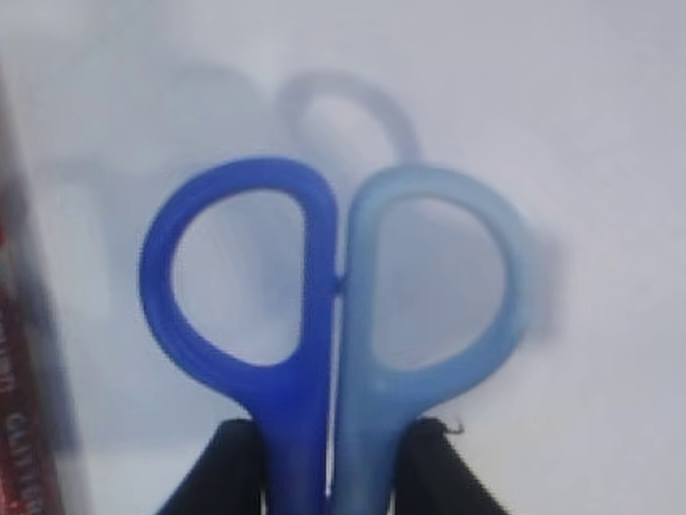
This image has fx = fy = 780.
- Has point column 510, row 467 got more than 30 centimetres of space between it and the camera?
A: No
B: Yes
- A
- So how far away from us is point column 542, row 410 in this picture?
A: 23 centimetres
B: 11 centimetres
C: 16 centimetres
D: 33 centimetres
- C
- depth from camera for point column 493, row 407
A: 7 centimetres
B: 15 centimetres
C: 10 centimetres
D: 5 centimetres
- B
- i need the depth for point column 175, row 346
A: 6 centimetres
B: 11 centimetres
- B
- Determine whether point column 515, row 386 is positioned at a distance of less than 8 centimetres from the camera.
A: Yes
B: No
- B
